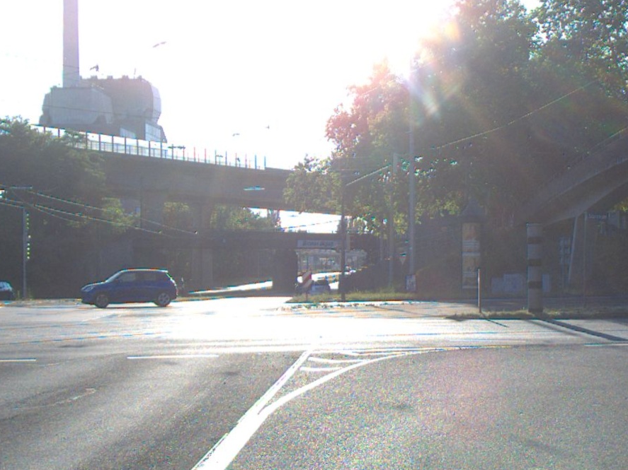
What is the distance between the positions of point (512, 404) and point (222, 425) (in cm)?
339

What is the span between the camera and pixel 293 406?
40.7 ft

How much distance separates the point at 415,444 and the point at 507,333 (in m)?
15.3

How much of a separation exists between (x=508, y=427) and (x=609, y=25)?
6604 centimetres

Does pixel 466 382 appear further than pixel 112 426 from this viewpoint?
Yes

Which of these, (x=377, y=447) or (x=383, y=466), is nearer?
(x=383, y=466)

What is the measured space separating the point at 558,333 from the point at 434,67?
54.5 metres

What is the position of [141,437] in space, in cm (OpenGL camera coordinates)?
(-153, -173, -1036)

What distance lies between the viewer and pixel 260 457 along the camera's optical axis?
9.12 m

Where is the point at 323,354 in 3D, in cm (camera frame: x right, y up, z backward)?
(18, -194, -1940)

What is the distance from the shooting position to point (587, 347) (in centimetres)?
2061

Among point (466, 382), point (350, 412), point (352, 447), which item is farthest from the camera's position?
point (466, 382)

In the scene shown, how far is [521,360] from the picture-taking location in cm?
1822

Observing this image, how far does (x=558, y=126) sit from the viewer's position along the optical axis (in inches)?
3015

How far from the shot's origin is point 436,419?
11407 millimetres

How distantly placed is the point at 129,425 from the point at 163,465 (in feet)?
7.44

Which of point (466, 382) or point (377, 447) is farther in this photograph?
point (466, 382)

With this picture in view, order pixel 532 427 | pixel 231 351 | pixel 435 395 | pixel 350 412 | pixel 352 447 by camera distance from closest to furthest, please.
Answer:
pixel 352 447 < pixel 532 427 < pixel 350 412 < pixel 435 395 < pixel 231 351

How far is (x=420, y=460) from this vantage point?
8.87 metres

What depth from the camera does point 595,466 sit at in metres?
8.67

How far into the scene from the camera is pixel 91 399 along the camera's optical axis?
13413mm

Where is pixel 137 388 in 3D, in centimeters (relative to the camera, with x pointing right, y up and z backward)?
(-220, -184, -1460)

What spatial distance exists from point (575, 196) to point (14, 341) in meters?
51.1
